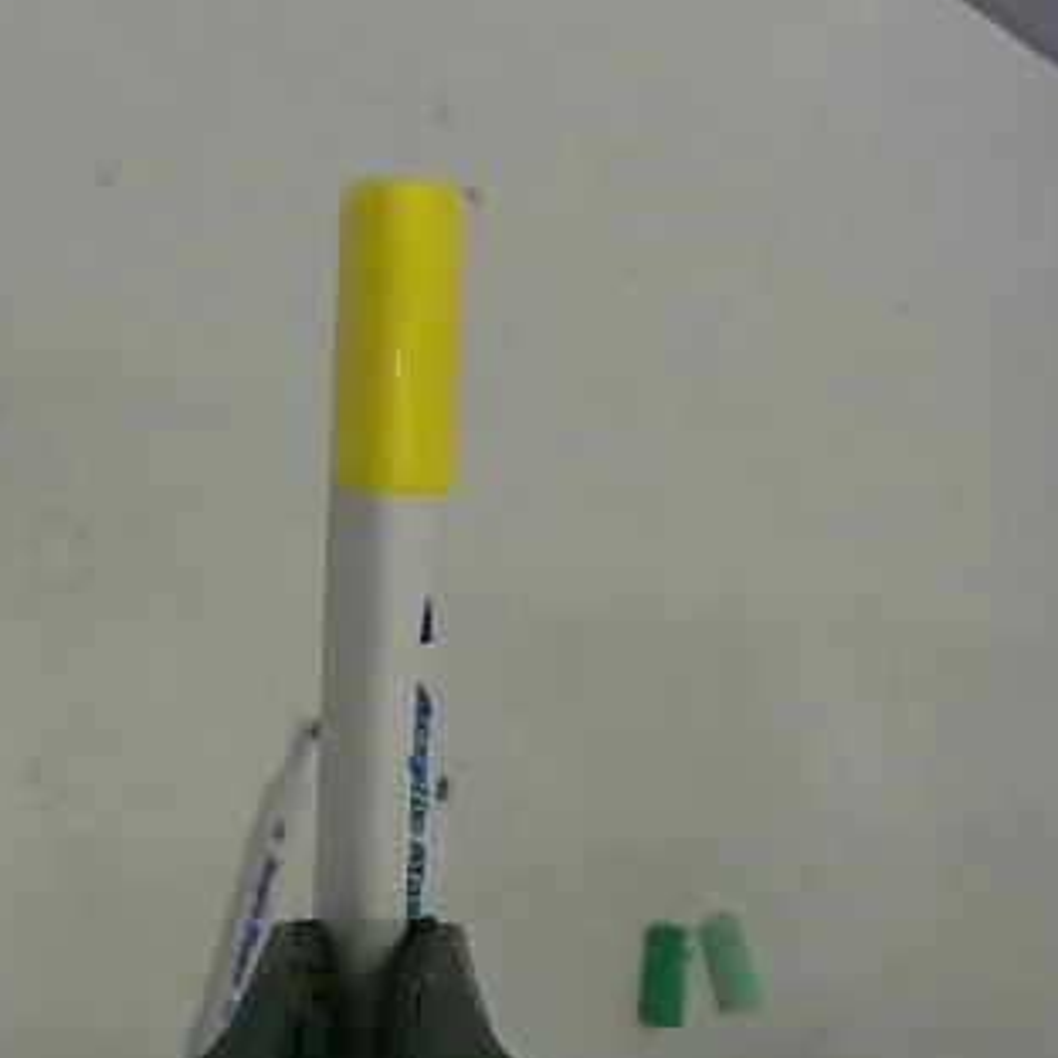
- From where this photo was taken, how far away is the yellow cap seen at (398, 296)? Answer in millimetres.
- 128 millimetres
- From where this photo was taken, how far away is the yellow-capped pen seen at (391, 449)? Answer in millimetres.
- 129 millimetres
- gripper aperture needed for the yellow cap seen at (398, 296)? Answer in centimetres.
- 1 centimetre
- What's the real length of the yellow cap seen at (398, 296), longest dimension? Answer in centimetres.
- 3 centimetres
